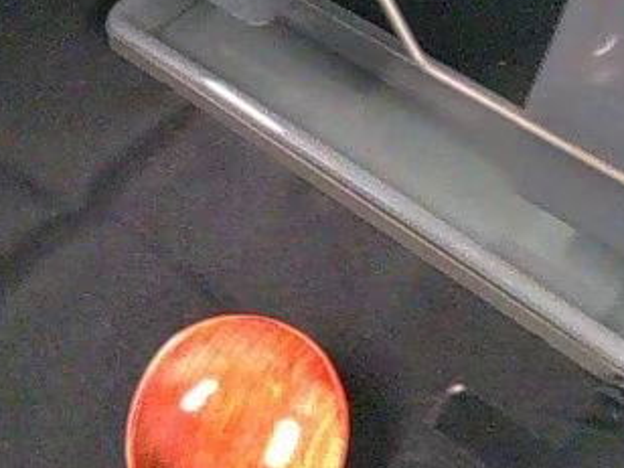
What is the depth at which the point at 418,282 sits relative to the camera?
0.274m

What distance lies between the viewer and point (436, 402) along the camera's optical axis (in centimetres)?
25.2

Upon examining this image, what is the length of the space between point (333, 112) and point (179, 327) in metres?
0.101

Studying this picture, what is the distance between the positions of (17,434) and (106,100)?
13.3cm

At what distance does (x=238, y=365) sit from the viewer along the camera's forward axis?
0.226 m

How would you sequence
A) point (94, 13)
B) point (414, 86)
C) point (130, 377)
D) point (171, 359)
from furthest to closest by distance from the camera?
point (94, 13) > point (414, 86) > point (130, 377) > point (171, 359)

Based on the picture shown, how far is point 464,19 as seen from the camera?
34.5 cm

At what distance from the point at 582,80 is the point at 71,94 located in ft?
0.635

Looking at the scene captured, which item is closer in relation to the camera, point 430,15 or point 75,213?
point 75,213

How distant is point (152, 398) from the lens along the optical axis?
0.725 feet

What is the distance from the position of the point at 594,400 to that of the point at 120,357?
0.150m

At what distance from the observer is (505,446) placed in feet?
0.805

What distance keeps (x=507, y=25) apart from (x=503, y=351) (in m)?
0.151

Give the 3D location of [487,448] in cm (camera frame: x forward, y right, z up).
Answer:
(24.5, 5.3, -6.5)

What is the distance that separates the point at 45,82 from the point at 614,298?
22.3cm

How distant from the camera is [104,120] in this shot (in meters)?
0.302

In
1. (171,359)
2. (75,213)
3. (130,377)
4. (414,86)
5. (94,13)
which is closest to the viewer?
(171,359)

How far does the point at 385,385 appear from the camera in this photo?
0.254 meters

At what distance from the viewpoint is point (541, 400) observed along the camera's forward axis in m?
0.254

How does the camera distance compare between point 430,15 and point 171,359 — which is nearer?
point 171,359

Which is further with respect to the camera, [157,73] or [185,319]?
[157,73]

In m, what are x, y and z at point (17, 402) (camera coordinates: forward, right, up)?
(0.243, -0.092, -0.053)

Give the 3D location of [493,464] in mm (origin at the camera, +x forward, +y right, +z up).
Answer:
(242, 54, -69)
